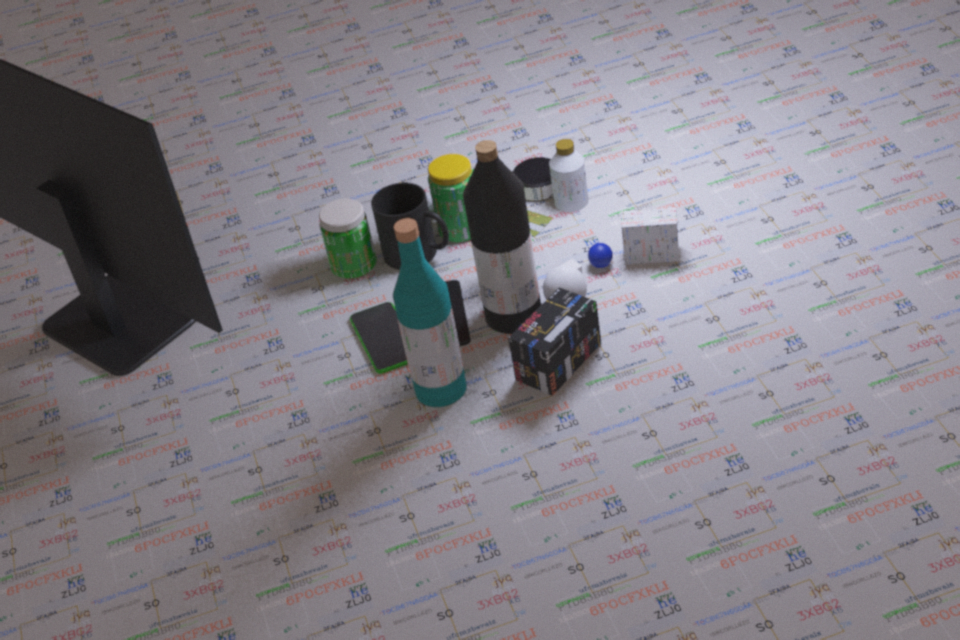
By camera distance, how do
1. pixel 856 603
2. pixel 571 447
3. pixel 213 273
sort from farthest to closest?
1. pixel 213 273
2. pixel 571 447
3. pixel 856 603

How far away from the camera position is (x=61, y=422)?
2.21 m

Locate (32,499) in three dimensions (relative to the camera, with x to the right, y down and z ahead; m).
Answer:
(-0.632, 0.254, 2.096)

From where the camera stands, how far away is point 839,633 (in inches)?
68.60

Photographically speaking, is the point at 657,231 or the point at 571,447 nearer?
the point at 571,447

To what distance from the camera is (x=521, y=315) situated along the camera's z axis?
219.6 cm

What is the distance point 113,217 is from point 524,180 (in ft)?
2.24

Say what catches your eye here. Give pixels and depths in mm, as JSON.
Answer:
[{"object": "can", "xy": [535, 178], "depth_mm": 2443}]

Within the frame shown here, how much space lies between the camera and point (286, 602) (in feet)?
6.21

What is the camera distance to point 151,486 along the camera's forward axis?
2082mm

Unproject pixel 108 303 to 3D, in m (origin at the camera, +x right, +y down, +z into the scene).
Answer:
(-0.574, -0.025, 2.294)

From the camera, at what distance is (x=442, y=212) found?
2.36 metres

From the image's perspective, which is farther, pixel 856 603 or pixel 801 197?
pixel 801 197

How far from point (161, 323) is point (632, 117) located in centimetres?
88.8

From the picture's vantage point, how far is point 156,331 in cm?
232.2

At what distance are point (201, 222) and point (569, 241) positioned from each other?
2.120 feet

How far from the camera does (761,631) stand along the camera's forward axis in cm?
176.0

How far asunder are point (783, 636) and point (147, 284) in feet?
3.43
